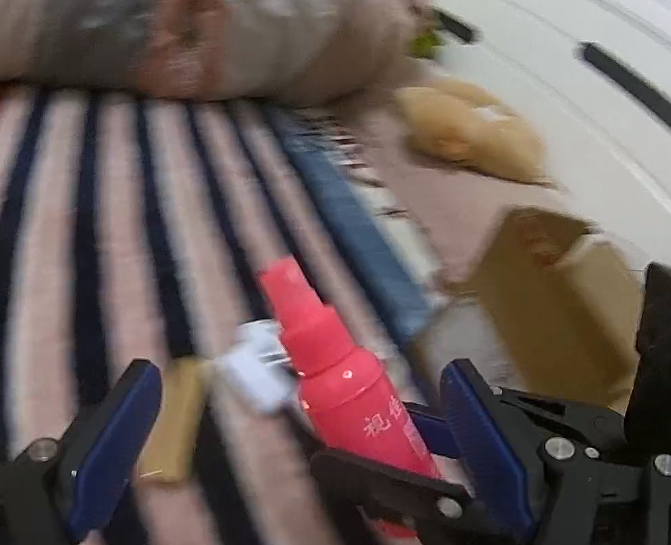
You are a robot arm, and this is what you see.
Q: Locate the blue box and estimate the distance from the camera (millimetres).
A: I'd need a view that shows the blue box, and this one doesn't.
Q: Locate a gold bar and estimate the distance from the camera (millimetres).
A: x=174, y=430, 219mm
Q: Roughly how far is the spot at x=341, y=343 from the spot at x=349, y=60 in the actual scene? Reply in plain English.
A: Estimated: 582mm.
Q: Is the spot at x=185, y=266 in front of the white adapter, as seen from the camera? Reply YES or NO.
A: NO
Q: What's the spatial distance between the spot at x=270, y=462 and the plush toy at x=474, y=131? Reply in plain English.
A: roughly 520mm
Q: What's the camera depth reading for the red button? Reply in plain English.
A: I can't spot any red button.
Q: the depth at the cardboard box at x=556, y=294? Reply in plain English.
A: The camera is 245mm from the cardboard box at x=556, y=294.
